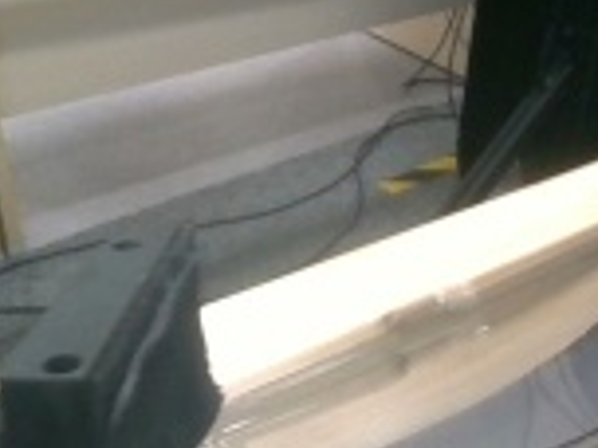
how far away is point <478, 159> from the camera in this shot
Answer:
144.7 cm
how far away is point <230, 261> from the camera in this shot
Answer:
151.8 cm
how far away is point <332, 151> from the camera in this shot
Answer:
183.7 cm
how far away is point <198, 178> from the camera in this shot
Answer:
171.6 cm
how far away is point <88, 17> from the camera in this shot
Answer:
131.6 cm
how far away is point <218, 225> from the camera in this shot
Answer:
160.6 cm
